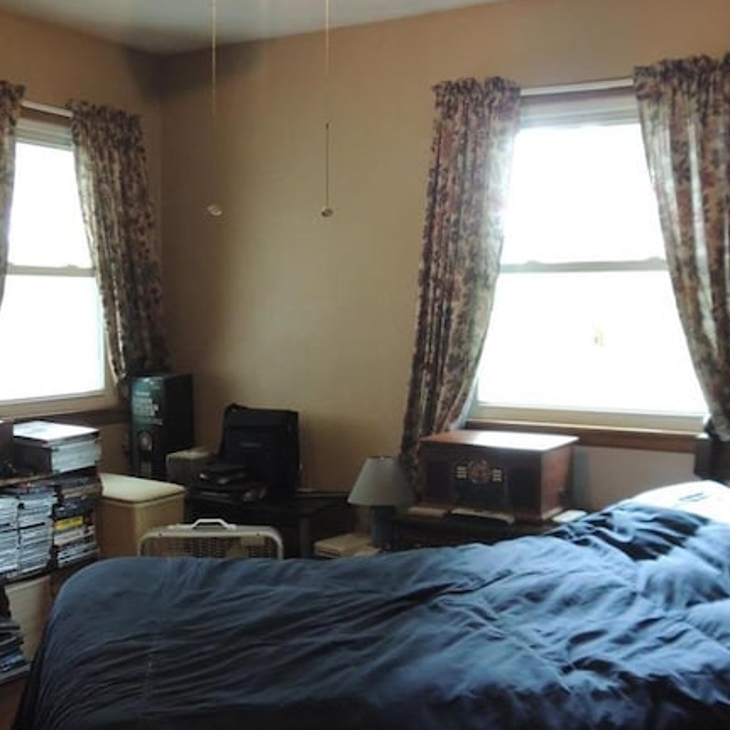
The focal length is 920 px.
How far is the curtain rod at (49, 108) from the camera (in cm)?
405.1
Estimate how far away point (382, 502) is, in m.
3.645
